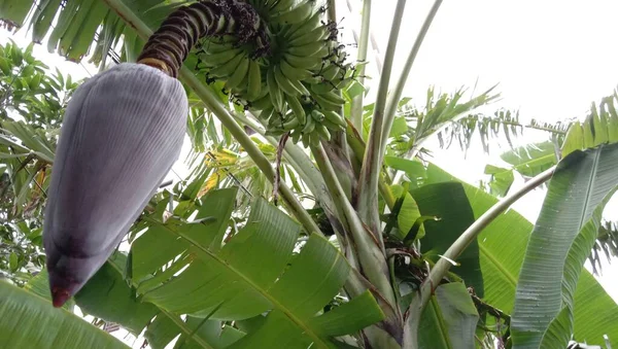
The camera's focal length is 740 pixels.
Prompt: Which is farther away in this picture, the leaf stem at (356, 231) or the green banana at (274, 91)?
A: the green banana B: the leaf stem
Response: B

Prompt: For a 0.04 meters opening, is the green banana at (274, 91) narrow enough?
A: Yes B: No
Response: A

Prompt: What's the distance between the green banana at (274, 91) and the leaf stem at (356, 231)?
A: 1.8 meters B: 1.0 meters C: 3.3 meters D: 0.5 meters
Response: D

